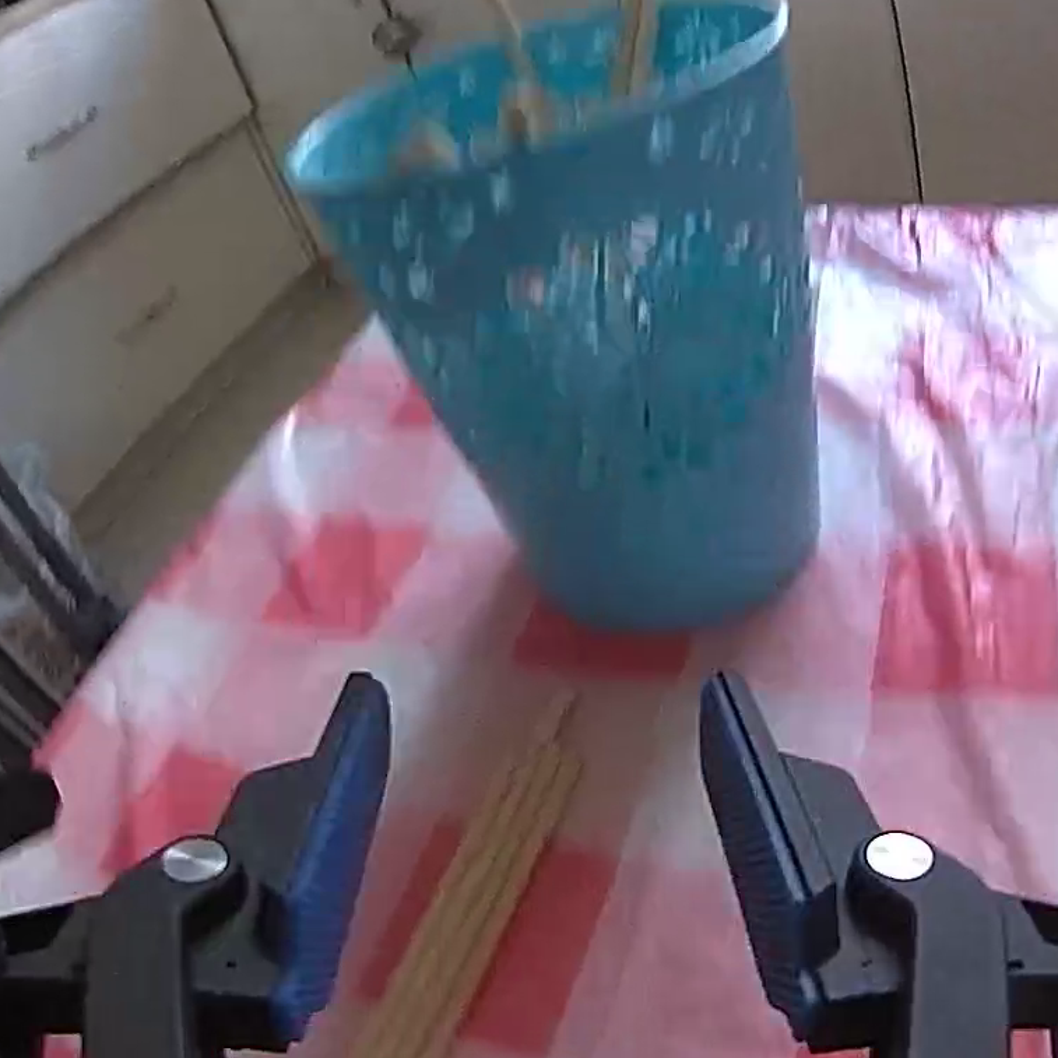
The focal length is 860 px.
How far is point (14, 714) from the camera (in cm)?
48.0
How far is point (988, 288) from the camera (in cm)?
32.6
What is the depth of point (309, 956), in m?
0.073
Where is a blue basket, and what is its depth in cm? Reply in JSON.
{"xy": [594, 296], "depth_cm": 17.0}
